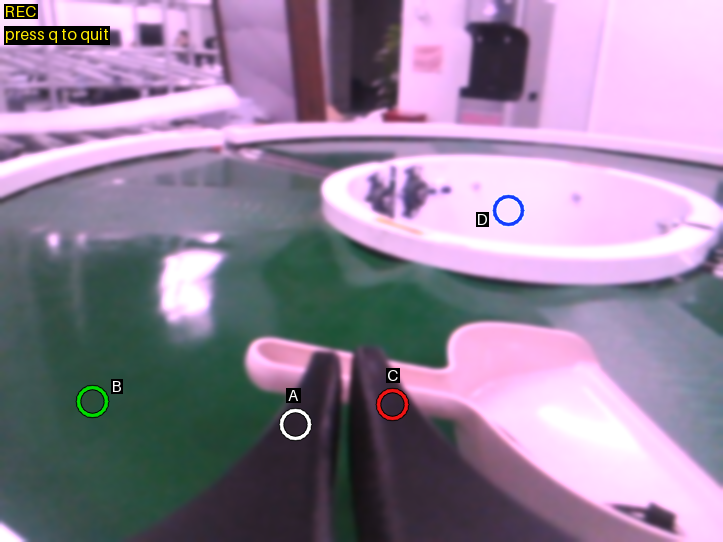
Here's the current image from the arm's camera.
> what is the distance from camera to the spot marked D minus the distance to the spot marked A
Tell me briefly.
It's 107.4 centimetres deeper.
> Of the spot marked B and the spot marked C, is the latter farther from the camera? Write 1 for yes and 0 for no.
0
